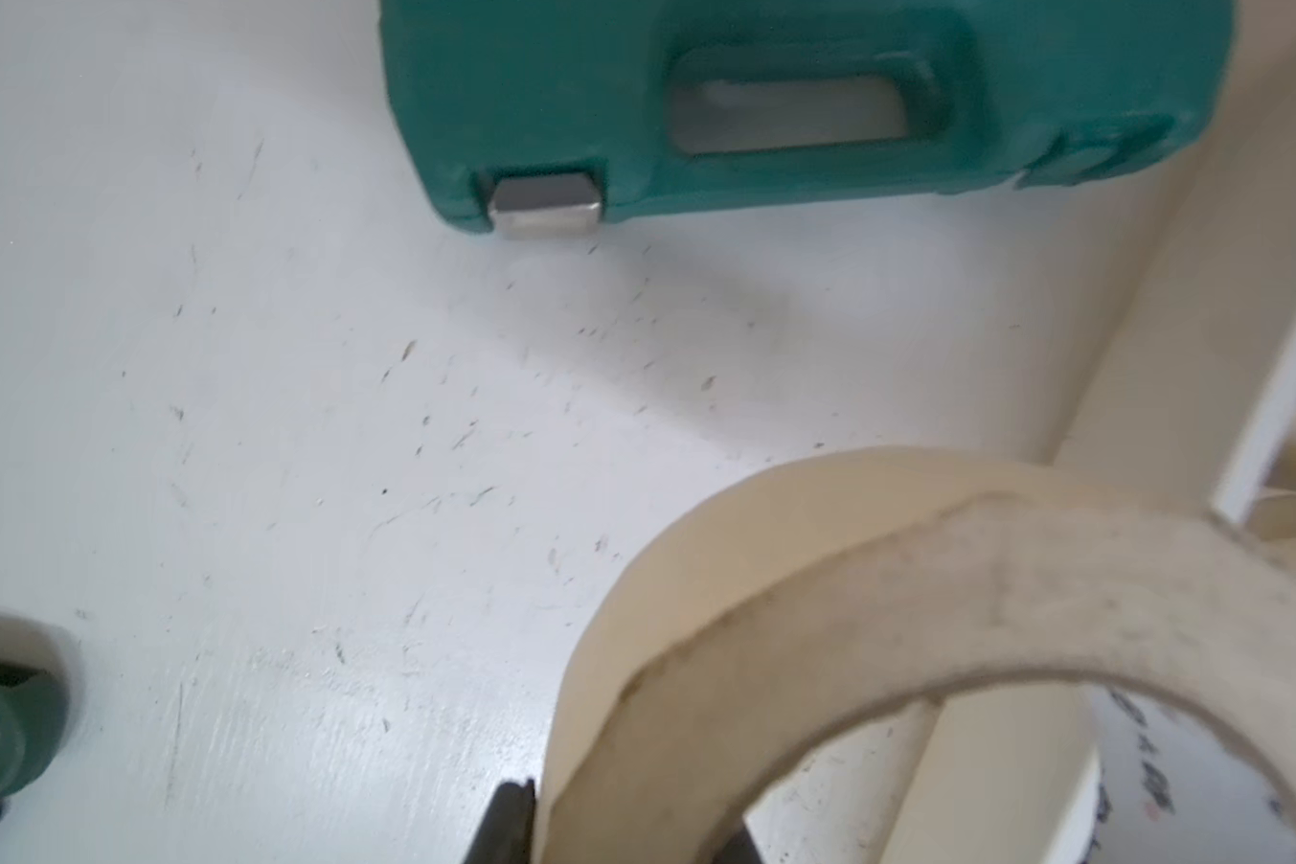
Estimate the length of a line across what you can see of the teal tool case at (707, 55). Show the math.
Actual span ≈ 23.5 cm
Opposite edges: (384, 55), (1226, 55)
Span in pixels = 1226 − 384 = 842 px
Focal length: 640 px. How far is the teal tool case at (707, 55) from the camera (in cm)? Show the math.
Distance = focal length × actual span ÷ span in pixels = 640 × 23.5 ÷ 842 = 17.9 cm
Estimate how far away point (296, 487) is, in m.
0.229
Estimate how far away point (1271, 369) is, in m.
0.153
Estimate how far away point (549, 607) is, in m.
0.239
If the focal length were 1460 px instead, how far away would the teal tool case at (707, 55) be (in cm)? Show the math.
Distance = focal length × actual span ÷ span in pixels = 1460 × 23.5 ÷ 842 = 40.7 cm
